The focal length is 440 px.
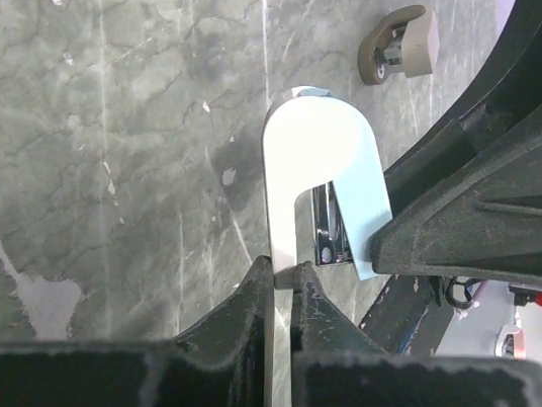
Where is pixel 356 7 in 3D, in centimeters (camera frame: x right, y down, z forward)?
(5.1, -11.5, 25.6)

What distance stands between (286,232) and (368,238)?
0.027m

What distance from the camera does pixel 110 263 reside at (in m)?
0.141

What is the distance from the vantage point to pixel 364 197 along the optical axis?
13.1cm

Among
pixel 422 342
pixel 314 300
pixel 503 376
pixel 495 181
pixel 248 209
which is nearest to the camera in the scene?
pixel 503 376

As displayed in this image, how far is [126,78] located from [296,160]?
0.063 metres

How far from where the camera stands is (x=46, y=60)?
0.124m

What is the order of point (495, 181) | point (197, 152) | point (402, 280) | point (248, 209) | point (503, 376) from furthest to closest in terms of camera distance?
point (402, 280) → point (248, 209) → point (197, 152) → point (495, 181) → point (503, 376)

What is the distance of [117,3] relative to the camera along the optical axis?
0.140 m

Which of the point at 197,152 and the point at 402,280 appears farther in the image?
the point at 402,280

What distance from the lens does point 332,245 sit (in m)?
0.139

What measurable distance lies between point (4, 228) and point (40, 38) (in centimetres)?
5.1

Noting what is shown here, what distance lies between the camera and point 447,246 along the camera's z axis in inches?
5.26

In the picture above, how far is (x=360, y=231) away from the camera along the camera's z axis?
5.32 inches

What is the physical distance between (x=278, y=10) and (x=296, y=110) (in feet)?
0.336

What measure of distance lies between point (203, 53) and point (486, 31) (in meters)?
0.464

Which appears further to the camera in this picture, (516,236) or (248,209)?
(248,209)

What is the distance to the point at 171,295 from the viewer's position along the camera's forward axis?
16.0cm

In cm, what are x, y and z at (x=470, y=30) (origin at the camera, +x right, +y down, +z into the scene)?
(21.1, -18.2, 44.7)

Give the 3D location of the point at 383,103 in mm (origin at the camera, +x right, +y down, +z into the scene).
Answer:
(76, -67, 290)

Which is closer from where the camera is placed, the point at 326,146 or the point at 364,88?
the point at 326,146

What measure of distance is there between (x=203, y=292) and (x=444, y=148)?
0.106 m

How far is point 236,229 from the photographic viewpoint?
18.5 cm
